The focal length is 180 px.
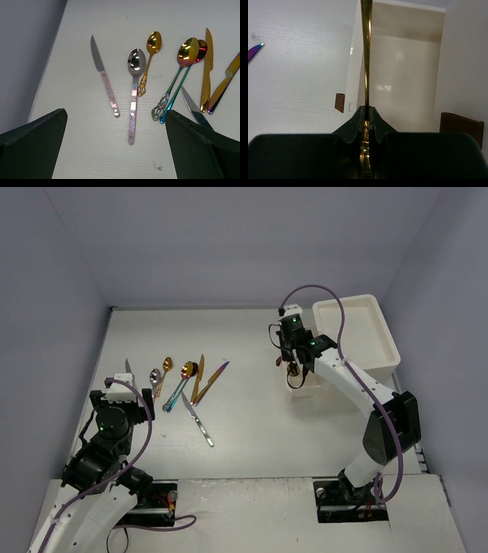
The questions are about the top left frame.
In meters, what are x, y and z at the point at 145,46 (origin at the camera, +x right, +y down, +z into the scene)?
(0.061, -0.105, 0.443)

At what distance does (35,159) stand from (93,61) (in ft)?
1.20

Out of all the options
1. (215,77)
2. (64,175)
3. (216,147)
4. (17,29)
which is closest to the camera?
(216,147)

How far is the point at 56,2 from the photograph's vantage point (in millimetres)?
549

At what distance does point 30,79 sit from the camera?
0.45 m

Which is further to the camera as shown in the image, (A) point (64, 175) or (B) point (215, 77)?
(B) point (215, 77)

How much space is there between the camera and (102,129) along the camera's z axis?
0.37m

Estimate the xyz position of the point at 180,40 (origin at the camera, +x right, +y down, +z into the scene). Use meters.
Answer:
(0.146, -0.118, 0.434)

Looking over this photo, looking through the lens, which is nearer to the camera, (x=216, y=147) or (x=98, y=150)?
(x=216, y=147)

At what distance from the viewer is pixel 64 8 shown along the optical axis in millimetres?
580

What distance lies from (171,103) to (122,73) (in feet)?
0.43

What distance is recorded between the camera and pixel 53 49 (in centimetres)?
48.7

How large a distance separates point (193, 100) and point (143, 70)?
12.2 centimetres

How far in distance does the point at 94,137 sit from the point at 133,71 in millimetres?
163

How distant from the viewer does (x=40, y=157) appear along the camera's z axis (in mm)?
105

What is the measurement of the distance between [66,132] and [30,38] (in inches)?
9.88

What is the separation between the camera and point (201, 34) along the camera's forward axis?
0.43 m

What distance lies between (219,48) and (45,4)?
1.517 feet

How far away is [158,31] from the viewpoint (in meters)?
0.43

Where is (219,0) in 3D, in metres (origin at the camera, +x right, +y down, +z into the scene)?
(0.259, -0.233, 0.469)

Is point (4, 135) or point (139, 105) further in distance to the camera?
point (139, 105)

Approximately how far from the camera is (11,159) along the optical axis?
78mm

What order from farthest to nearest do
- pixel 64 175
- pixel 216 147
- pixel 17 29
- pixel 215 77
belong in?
pixel 17 29
pixel 215 77
pixel 64 175
pixel 216 147
